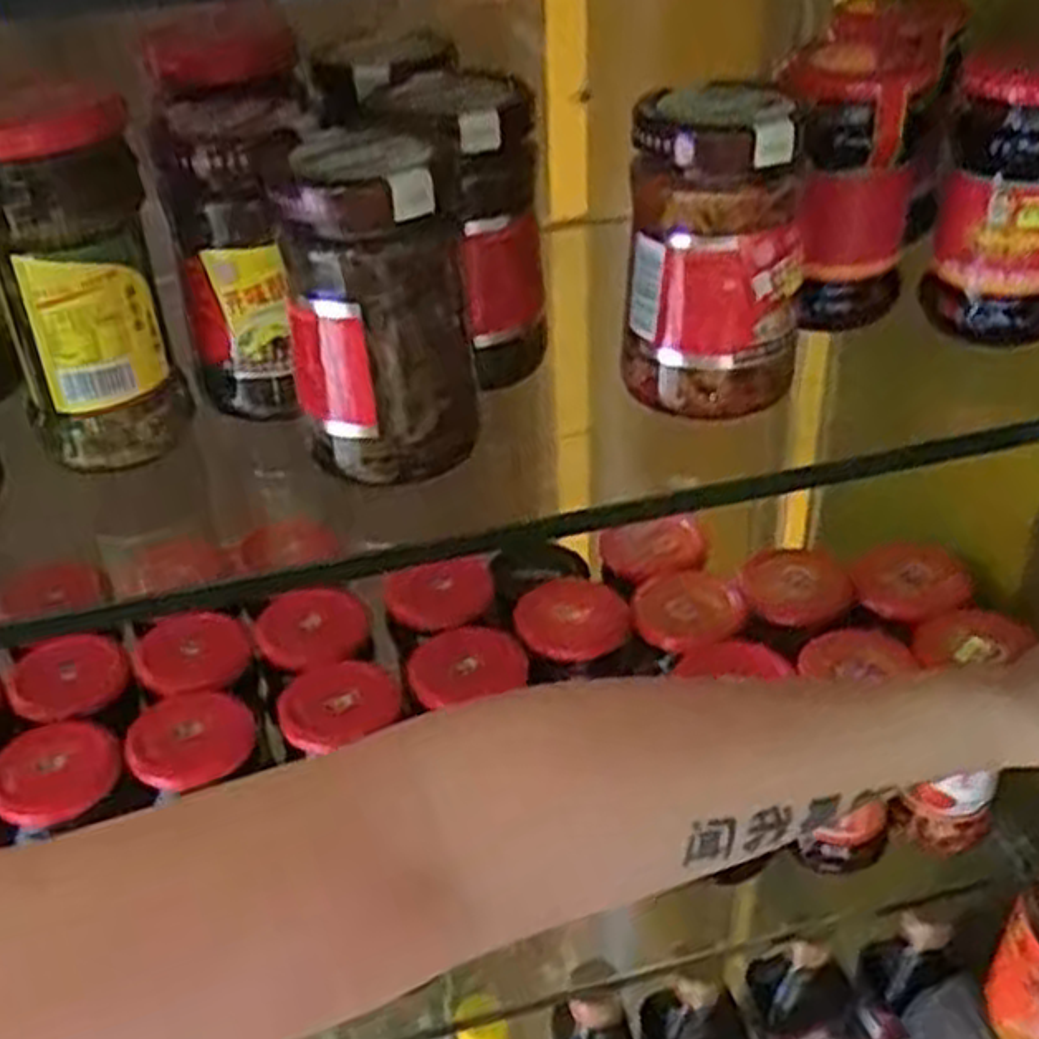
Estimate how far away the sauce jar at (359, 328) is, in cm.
43.4
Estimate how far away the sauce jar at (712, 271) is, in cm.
46.5
